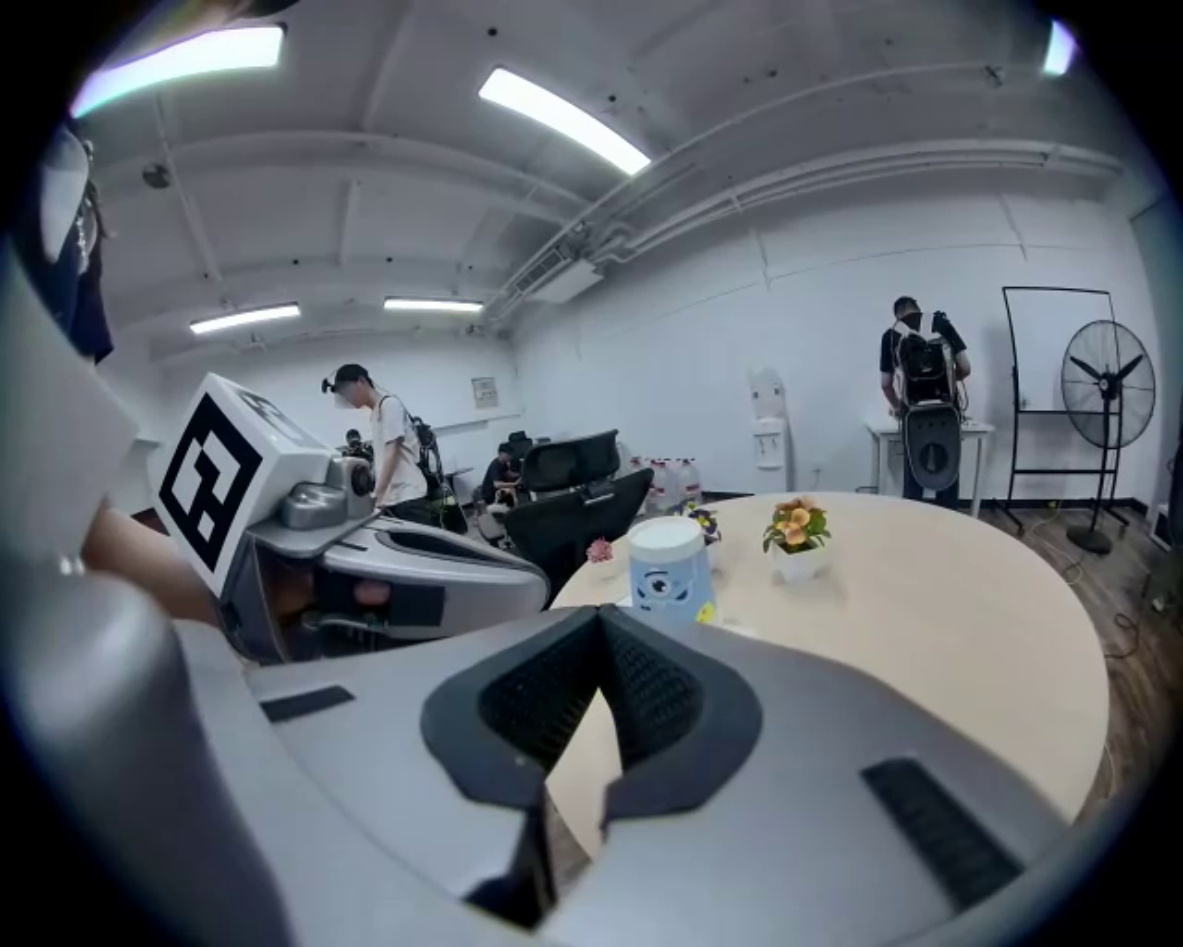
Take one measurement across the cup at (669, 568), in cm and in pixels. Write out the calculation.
True span ≈ 5.6 cm
Edges: (629, 568), (710, 568)
Apparent span = 710 - 629 = 81 px
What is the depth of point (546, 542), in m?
0.85
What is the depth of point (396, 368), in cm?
351.7
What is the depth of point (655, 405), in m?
3.18
